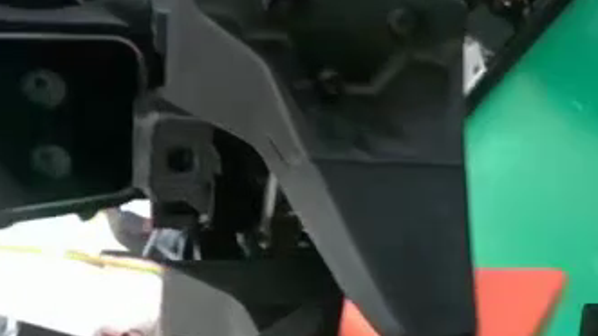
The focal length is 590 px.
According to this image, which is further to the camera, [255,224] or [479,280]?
[255,224]

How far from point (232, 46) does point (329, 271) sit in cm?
6.6

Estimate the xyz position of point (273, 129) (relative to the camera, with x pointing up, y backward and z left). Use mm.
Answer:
(7, -111, 4)

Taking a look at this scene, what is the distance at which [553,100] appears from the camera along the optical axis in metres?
0.452

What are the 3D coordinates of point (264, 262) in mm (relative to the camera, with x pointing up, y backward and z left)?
(-25, -157, 9)

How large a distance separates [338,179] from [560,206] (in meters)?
0.338

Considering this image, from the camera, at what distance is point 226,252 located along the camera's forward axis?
170 millimetres

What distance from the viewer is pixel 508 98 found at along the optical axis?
520 mm

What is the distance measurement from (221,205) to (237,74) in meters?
0.058

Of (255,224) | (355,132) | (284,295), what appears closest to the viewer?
(355,132)

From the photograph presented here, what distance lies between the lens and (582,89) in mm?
421

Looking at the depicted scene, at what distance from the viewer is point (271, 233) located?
160 millimetres

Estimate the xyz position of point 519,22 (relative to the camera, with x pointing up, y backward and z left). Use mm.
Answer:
(135, -527, -202)

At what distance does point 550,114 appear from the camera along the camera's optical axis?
44.8cm

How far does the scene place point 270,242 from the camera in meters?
0.161

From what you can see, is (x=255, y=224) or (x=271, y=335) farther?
(x=255, y=224)

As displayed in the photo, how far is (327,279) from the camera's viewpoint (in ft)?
0.496

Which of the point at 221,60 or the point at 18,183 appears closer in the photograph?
the point at 221,60

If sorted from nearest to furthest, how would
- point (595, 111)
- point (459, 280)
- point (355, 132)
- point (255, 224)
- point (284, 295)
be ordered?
point (459, 280) < point (355, 132) < point (284, 295) < point (255, 224) < point (595, 111)

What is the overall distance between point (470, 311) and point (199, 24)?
0.074m

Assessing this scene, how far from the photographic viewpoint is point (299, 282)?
148 millimetres

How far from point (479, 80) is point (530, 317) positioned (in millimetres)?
503
